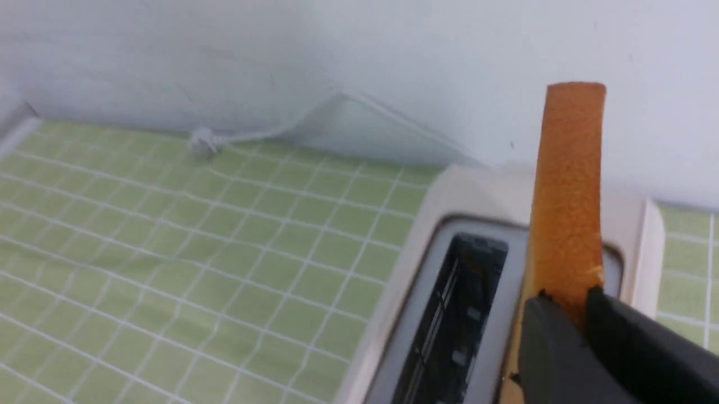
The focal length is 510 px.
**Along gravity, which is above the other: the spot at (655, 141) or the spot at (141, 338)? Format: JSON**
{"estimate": "spot at (655, 141)"}

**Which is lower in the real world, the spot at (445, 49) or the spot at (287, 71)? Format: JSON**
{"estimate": "spot at (287, 71)"}

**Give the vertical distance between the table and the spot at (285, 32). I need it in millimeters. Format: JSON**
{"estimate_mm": 181}

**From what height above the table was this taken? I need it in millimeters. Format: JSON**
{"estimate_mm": 404}

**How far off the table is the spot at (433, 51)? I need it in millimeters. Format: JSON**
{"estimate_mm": 158}

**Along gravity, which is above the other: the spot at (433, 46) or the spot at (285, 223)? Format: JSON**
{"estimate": "spot at (433, 46)"}

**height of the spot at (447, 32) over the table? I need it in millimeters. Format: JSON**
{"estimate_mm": 177}

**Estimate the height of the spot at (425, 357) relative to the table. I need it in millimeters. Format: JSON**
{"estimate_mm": 151}

